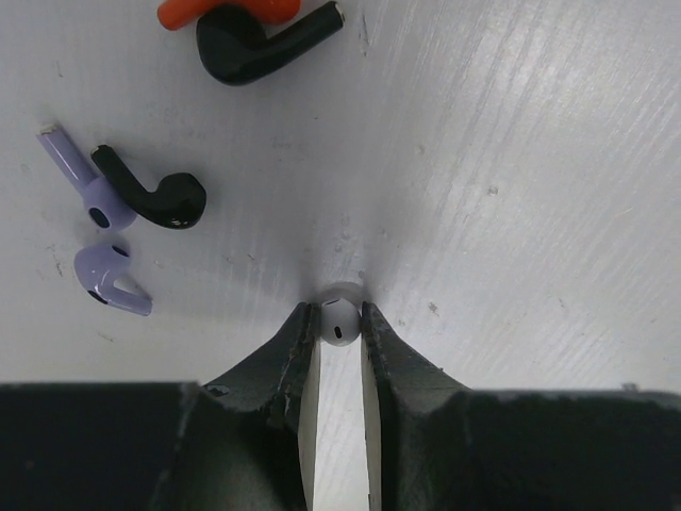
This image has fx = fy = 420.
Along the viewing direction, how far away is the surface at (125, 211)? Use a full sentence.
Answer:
Measured from the camera, the surface at (125, 211) is 0.12 m away.
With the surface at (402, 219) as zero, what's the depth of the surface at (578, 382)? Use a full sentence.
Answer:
The additional distance from the camera to the surface at (578, 382), beyond the surface at (402, 219), is 0.04 m.
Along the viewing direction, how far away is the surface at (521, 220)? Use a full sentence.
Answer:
The surface at (521, 220) lies at roughly 0.12 m from the camera.
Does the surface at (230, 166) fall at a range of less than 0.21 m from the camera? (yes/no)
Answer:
Yes.
